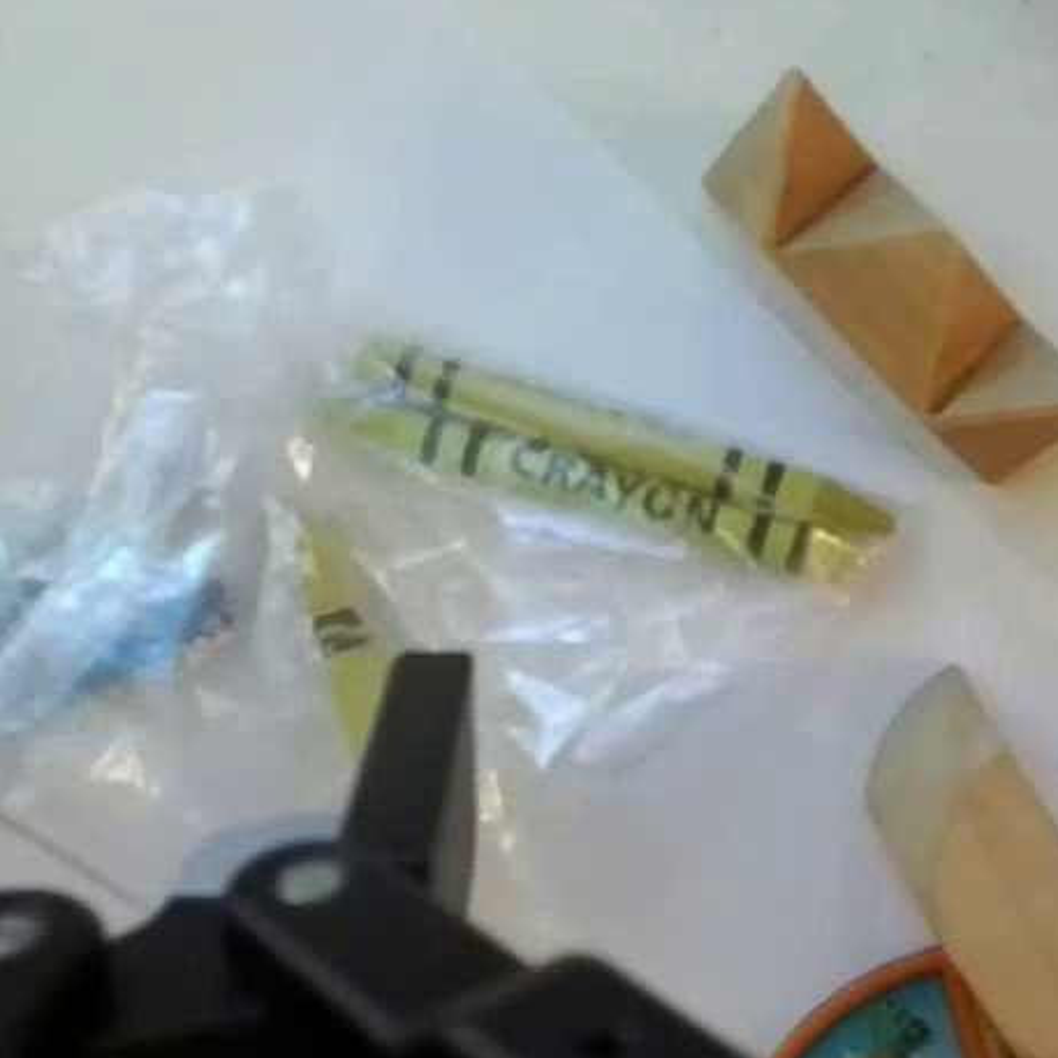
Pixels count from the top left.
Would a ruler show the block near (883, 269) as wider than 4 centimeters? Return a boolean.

False

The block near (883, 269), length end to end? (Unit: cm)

I'd put the block near (883, 269) at 3 centimeters.

